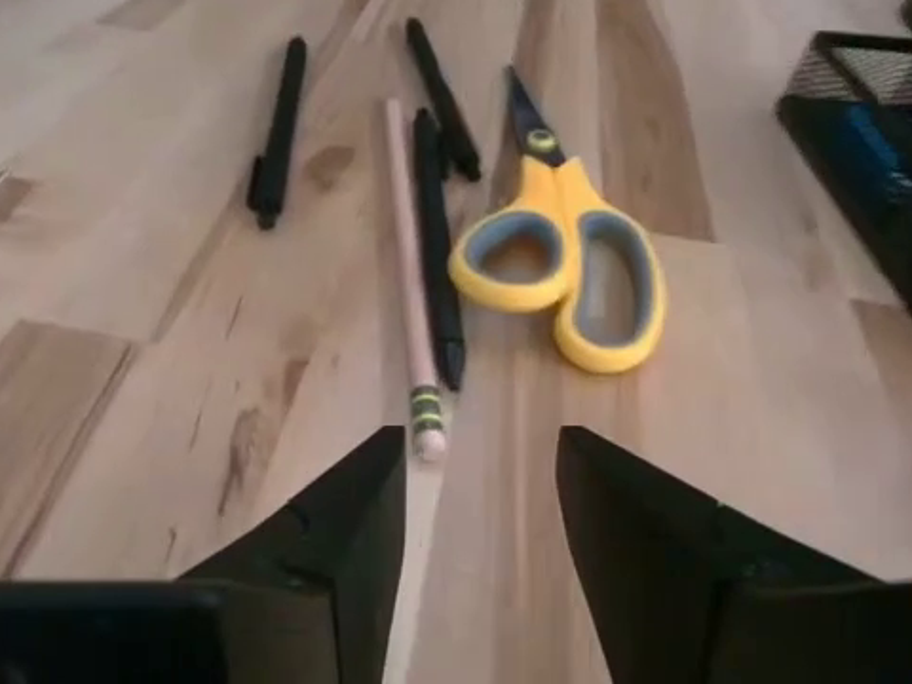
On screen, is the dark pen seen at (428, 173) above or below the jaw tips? Above
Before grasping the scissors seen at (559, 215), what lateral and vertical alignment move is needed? Right: 3.3cm, up: 2.3cm
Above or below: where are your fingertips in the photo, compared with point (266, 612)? Above
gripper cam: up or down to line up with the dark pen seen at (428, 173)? Up
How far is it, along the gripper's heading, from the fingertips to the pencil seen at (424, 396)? 6.0cm
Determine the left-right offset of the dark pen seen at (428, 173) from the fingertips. Left: 1.2cm
